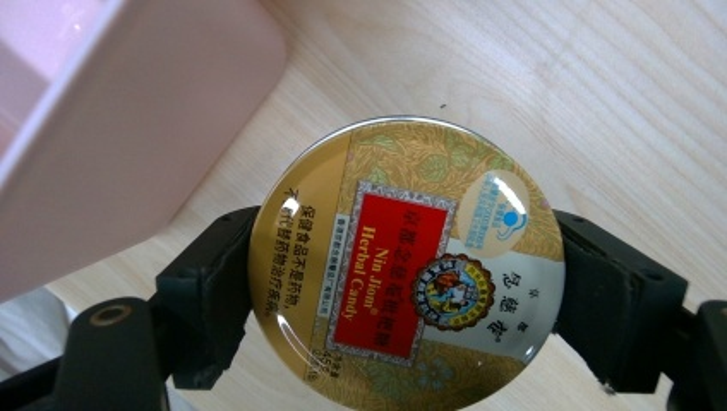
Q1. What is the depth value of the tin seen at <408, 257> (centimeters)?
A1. roughly 7.0 cm

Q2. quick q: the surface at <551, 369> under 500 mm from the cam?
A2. yes

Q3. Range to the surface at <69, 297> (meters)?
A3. roughly 0.235 m

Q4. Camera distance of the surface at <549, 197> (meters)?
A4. roughly 0.200 m

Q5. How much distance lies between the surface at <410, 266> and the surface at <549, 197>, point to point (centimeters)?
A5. roughly 16.0 cm

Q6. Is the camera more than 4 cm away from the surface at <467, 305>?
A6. yes

